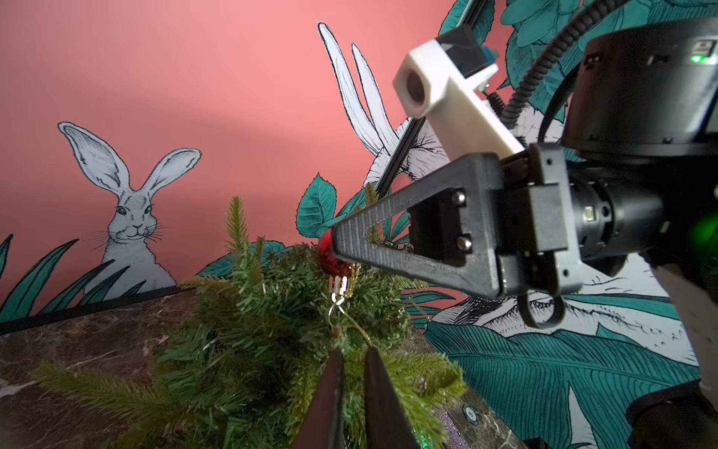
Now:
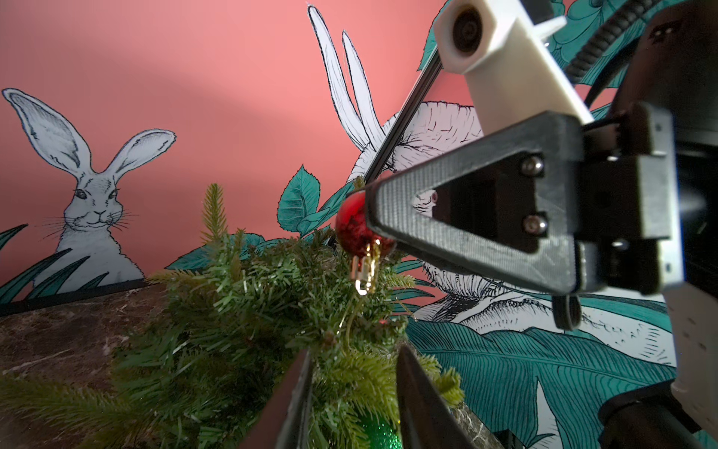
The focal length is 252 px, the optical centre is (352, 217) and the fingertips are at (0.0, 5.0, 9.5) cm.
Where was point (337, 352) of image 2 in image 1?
[344, 345]
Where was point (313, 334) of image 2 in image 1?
[324, 329]
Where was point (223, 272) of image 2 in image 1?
[244, 275]
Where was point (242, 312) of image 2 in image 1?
[261, 312]
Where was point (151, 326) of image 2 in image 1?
[184, 325]
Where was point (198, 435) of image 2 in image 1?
[227, 425]
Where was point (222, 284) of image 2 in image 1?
[243, 286]
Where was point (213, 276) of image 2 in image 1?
[236, 279]
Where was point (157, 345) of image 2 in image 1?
[190, 342]
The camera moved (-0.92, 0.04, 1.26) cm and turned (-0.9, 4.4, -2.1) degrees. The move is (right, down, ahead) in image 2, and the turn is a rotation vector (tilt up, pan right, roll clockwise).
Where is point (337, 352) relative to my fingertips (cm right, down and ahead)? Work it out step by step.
Same point in image 1: (344, 345)
Lens distortion: small
Corrected for the turn = (344, 345) rotated by (0.9, -4.4, 2.1) degrees = (320, 340)
Shift in x = 320 - 337 = -17 px
Pixels from centre = 320 - 352 = -32 px
Depth = (focal length * move right - pixels from centre * move ahead) / shift = (252 * (-0.92) - (-32) * 1.26) / (-17) = (-231.84 - (-40.32)) / (-17) = -191.52 / (-17) = 11.3 cm
Right of the camera: about -0.7 cm
Down from the camera: about 5.7 cm
Offset = (right, down, depth) - fingertips = (-0.7, 5.7, 11.3) - (0.0, 5.0, 9.5) = (-0.7, 0.7, 1.8) cm
Between the fingers? maybe
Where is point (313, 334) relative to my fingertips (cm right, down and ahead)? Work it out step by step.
Same point in image 1: (324, 329)
Lens distortion: small
Corrected for the turn = (324, 329) rotated by (0.9, -4.4, 2.1) degrees = (300, 324)
Shift in x = 300 - 313 = -13 px
Pixels from centre = 300 - 352 = -52 px
Depth = (focal length * move right - pixels from centre * move ahead) / shift = (252 * (-0.92) - (-52) * 1.26) / (-13) = (-231.84 - (-65.52)) / (-13) = -166.32 / (-13) = 12.8 cm
Right of the camera: about -2.0 cm
Down from the camera: about 5.5 cm
Offset = (right, down, depth) - fingertips = (-2.0, 5.5, 12.8) - (0.0, 5.0, 9.5) = (-2.0, 0.5, 3.3) cm
Between the fingers? no
